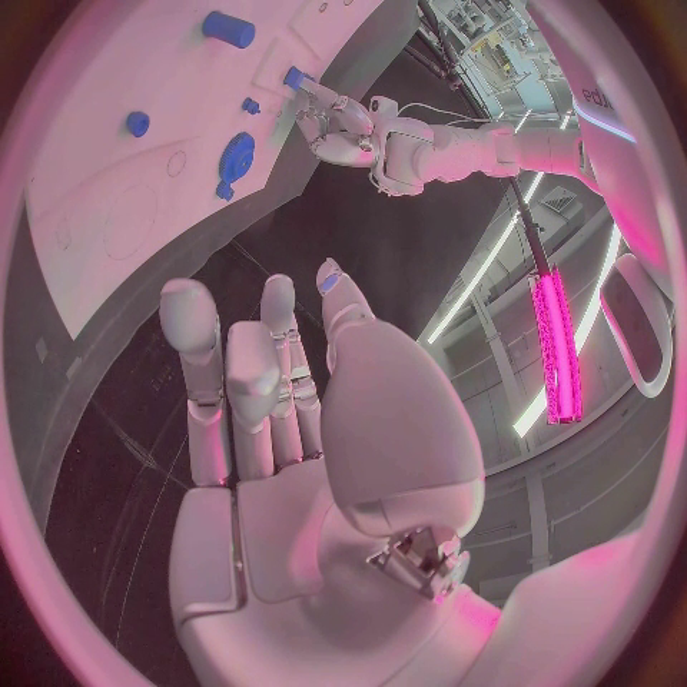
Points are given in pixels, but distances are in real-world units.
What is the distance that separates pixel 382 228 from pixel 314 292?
451mm

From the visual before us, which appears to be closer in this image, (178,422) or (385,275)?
(178,422)

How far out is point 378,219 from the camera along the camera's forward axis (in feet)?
2.892

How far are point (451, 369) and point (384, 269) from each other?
2.159 meters

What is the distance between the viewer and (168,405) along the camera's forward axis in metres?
0.537

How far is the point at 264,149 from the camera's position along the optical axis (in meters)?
0.257

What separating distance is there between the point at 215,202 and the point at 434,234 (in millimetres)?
1054

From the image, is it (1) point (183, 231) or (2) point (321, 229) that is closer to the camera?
(1) point (183, 231)

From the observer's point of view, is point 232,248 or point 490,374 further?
point 490,374

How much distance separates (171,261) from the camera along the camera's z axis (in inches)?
8.18

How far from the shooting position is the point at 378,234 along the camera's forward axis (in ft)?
2.997

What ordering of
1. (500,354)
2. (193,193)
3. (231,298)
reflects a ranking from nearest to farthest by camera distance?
(193,193), (231,298), (500,354)

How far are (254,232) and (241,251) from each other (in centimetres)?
10.1

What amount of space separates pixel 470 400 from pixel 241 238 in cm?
269.6

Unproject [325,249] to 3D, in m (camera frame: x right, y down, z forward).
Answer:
(-0.057, -0.378, 0.935)

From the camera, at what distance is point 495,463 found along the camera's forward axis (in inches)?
57.90

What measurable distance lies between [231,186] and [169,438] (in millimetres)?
703

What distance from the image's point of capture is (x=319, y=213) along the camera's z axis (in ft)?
2.792

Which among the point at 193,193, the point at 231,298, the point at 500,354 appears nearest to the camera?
the point at 193,193

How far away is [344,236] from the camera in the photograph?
2.990 feet

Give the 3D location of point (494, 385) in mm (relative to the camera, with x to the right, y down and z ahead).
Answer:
(1922, 421, 1868)

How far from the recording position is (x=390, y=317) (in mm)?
1125

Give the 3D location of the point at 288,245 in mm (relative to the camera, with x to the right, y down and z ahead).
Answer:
(-243, -391, 905)
